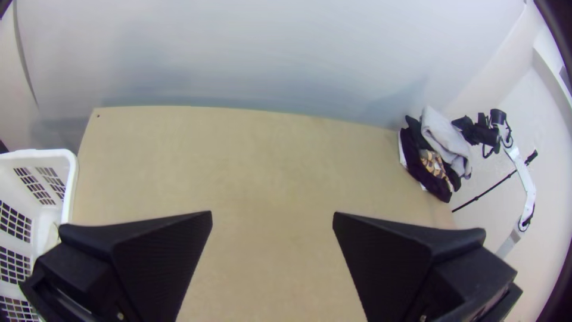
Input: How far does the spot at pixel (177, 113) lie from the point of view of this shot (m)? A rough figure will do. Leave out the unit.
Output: 0.41
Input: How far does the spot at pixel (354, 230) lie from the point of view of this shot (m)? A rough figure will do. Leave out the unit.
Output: 0.09
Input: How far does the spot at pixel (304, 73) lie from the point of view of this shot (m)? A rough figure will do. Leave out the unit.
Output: 0.56
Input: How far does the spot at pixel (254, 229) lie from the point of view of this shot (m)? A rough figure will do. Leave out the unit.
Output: 0.34
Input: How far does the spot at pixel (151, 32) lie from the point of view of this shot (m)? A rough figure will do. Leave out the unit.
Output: 0.35
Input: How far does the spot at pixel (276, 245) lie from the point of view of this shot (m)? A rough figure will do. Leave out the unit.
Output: 0.34
